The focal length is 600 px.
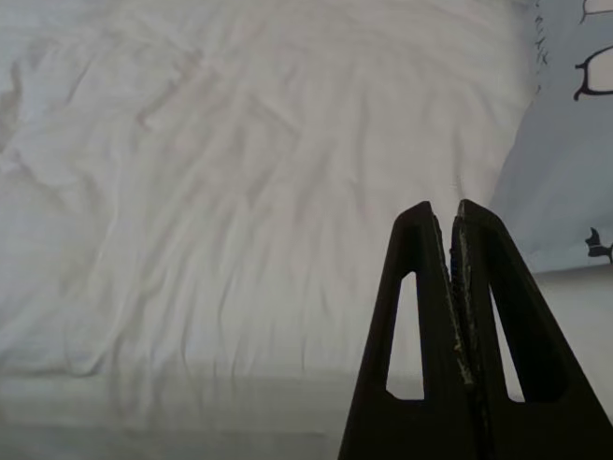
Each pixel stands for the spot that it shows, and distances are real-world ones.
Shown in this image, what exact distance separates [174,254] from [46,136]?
0.217 meters

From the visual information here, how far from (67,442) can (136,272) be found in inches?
5.60

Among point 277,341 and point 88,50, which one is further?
point 88,50

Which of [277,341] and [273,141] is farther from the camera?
[273,141]

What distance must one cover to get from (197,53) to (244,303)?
14.96 inches

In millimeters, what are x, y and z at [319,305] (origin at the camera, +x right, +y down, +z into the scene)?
(10, 55, 441)

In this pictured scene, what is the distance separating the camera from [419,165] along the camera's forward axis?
53.0 centimetres

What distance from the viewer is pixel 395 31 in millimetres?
738

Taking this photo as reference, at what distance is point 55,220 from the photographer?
523 millimetres

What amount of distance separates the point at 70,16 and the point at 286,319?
0.575 m

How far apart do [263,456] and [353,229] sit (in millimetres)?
190

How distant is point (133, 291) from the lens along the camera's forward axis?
1.550ft

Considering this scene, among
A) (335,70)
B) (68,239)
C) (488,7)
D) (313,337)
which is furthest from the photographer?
(488,7)

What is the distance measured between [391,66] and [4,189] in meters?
0.395

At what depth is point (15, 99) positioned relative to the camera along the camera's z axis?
0.670 m

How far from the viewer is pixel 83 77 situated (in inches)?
27.40

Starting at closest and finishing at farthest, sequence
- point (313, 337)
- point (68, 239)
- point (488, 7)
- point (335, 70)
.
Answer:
point (313, 337) → point (68, 239) → point (335, 70) → point (488, 7)

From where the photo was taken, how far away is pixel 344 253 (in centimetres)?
46.6

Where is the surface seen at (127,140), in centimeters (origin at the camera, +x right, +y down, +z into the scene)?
(-16.3, -8.3, 59.6)

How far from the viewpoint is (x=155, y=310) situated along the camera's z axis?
46.1 centimetres

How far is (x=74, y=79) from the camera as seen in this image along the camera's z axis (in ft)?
2.276

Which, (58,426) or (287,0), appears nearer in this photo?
(58,426)

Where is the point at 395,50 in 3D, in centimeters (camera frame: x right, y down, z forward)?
(10.5, -21.1, 70.4)
